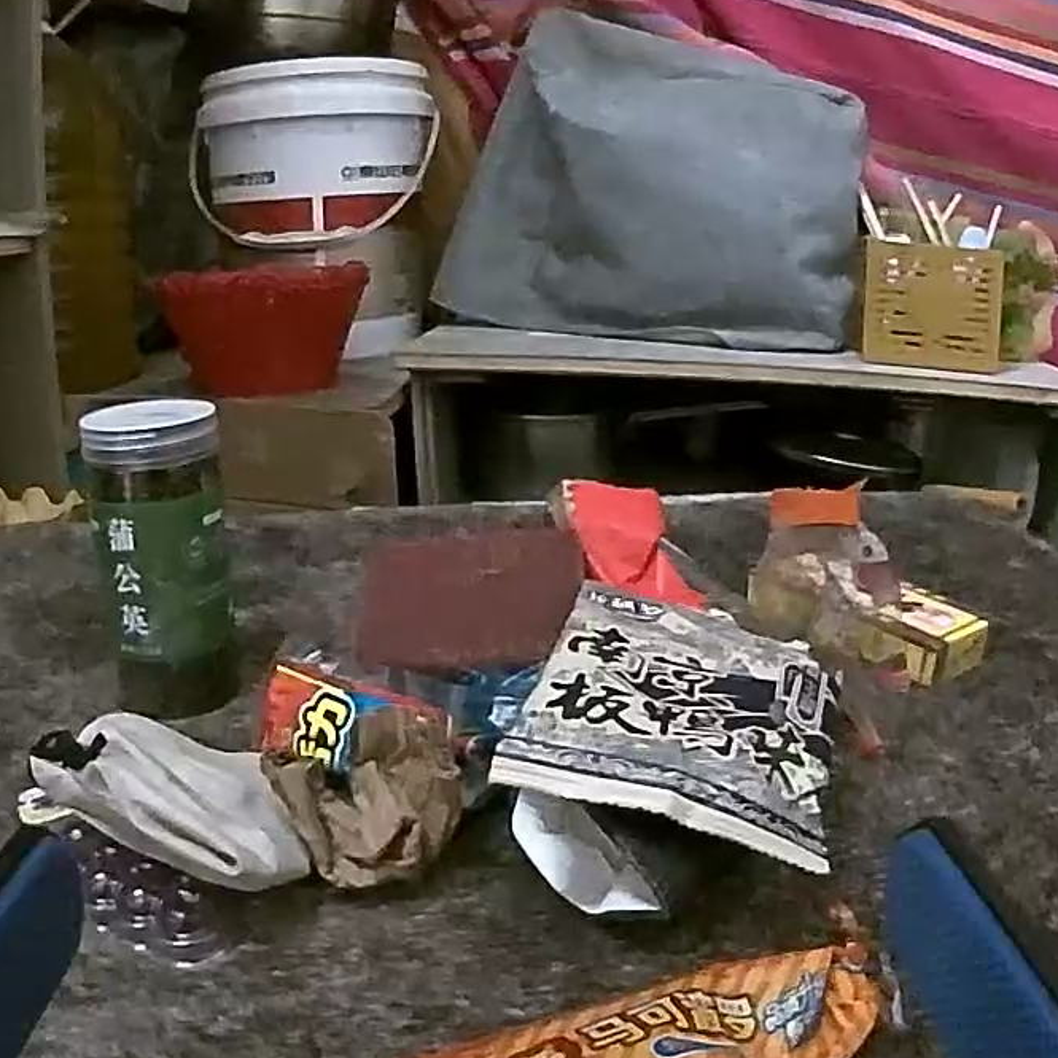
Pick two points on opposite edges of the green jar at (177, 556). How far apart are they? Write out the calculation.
True size: about 5.2 cm
Edge pixels: (102, 563), (226, 553)
Apparent size = sqrt((226 - 102)^2 + (563 - 553)^2) = 124 px
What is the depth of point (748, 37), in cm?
116.0
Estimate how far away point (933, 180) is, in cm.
118.7
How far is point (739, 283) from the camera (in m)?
0.99
